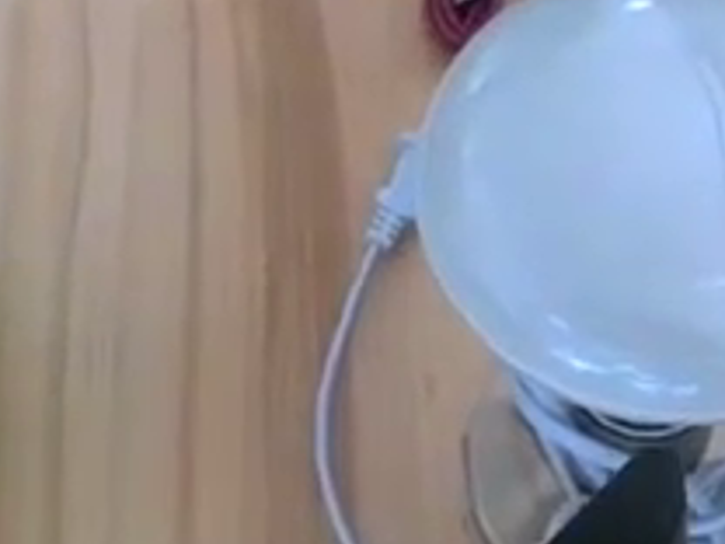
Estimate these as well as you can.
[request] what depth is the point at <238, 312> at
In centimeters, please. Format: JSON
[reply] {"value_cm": 38.3}
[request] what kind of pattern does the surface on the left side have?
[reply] it has wood grain running mostly up and down, in lighter and darker brown streaks.
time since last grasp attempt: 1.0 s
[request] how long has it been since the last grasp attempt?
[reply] 1.0 s
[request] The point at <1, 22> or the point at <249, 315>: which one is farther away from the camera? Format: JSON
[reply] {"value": "point at <1, 22>"}
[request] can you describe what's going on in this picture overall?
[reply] a big, shiny white rounded object takes up the right side, sitting over a wooden surface. a white cable with a plug-like end curves down beside it, and a bit of something dark red peeks in at the top. near the bottom right there's a dark pointed shape and some pale, cluttered stuff.
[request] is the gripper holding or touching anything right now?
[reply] i can't tell for sure, since only a dark pointed tip shows at the bottom right and nothing is clearly gripped.
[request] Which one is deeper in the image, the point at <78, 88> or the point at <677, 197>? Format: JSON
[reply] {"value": "point at <78, 88>"}
